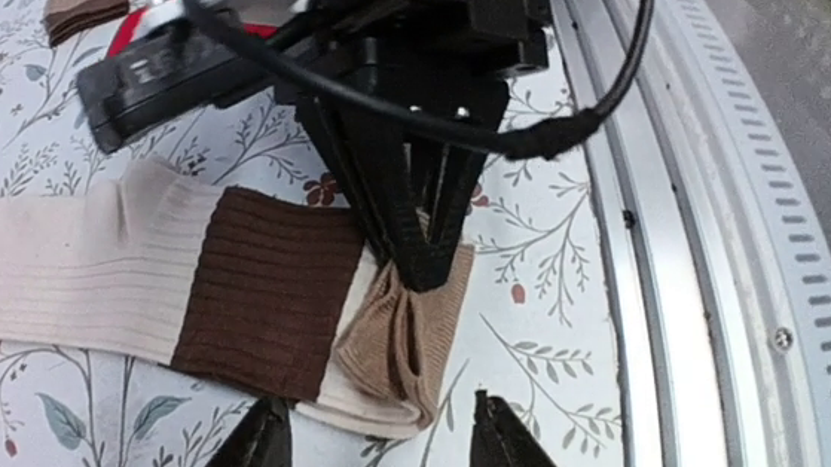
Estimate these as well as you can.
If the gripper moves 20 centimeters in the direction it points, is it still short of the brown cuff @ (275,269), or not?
no
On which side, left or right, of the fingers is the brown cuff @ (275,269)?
left
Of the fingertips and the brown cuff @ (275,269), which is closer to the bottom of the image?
the fingertips
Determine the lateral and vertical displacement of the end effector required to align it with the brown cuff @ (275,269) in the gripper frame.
left: 4.0 centimeters and down: 3.0 centimeters
